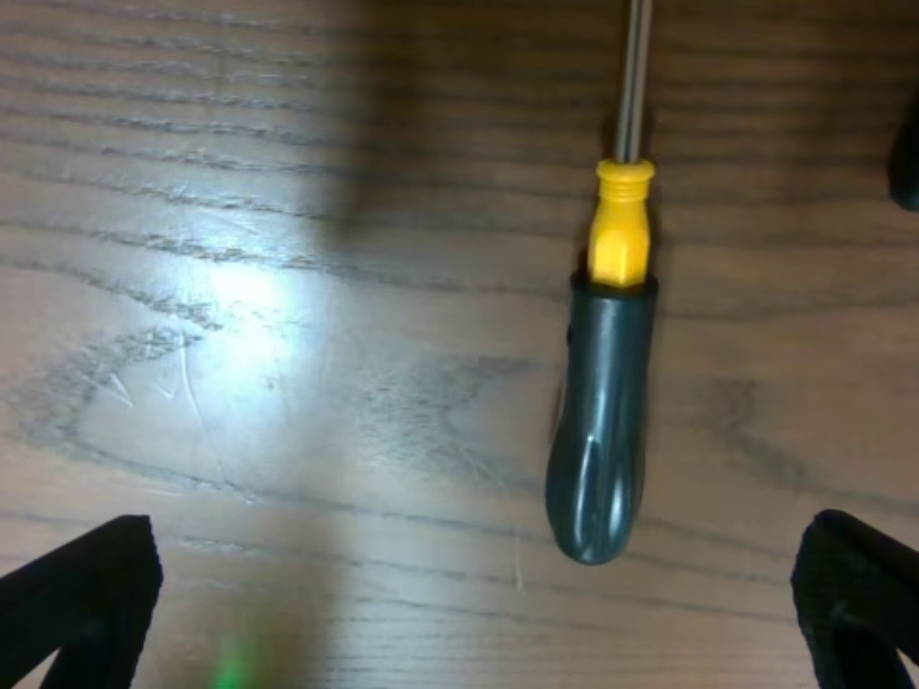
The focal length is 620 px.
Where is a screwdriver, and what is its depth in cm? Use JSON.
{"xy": [594, 471], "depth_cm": 14.1}
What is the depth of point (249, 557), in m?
0.180
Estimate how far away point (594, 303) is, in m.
0.126
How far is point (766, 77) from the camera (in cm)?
11.6
